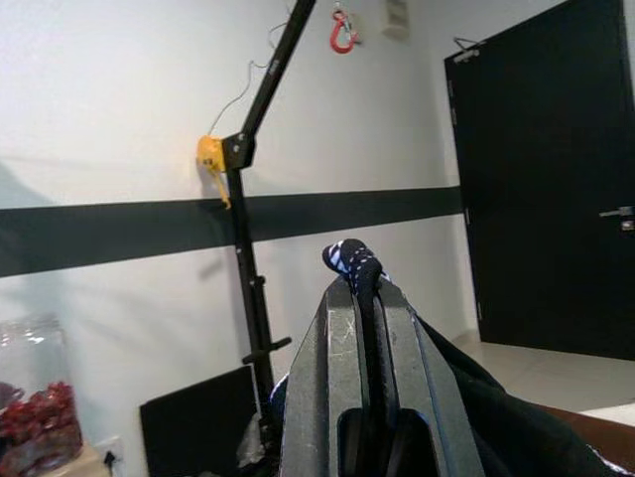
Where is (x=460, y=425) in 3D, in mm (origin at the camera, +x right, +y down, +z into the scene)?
(24, 32, 66)

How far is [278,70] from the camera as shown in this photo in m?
1.223

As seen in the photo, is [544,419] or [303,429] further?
[544,419]

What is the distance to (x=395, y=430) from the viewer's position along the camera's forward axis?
0.222 ft

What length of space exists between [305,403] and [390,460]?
0.66 inches

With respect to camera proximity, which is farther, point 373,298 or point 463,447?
point 373,298

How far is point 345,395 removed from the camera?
0.069m

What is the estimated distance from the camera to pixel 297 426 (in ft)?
0.216

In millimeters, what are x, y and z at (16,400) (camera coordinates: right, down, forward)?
(-466, 259, 618)

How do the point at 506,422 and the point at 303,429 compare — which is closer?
the point at 303,429

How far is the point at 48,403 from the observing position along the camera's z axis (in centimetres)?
64.1

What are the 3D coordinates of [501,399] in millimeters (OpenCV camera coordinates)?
(45, 41, 98)

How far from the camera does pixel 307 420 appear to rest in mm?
67

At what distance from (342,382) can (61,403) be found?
776 millimetres

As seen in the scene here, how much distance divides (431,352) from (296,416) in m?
0.028

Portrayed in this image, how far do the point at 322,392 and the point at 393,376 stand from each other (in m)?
0.013

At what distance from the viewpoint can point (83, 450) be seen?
0.698 m

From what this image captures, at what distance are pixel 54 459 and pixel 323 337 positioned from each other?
770 millimetres

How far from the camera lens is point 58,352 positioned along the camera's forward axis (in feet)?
2.209

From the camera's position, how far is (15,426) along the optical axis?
24.17 inches
